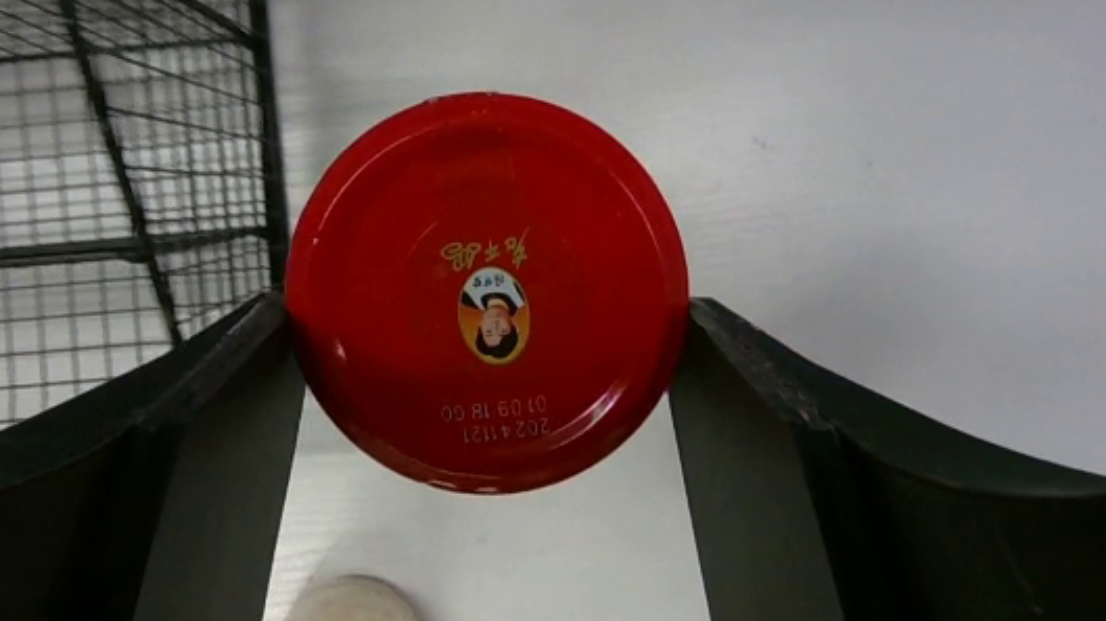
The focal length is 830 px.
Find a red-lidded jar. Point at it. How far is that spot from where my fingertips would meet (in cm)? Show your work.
Where the fingertips would meet: at (484, 313), depth ≈ 14.9 cm
Red-lidded jar: at (488, 293), depth ≈ 13.0 cm
Forward = object depth - fingertip depth = 13.0 - 14.9 = -1.9 cm
Right of the fingertips ≈ 0.1 cm
Down from the fingertips ≈ -0.6 cm
Straight-line distance = √(forward² + right² + down²) = √((-1.9)² + 0.1² + (-0.6)²) = 2.0 cm
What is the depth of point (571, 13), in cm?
34.1
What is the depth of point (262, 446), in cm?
11.9
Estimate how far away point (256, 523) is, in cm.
11.6
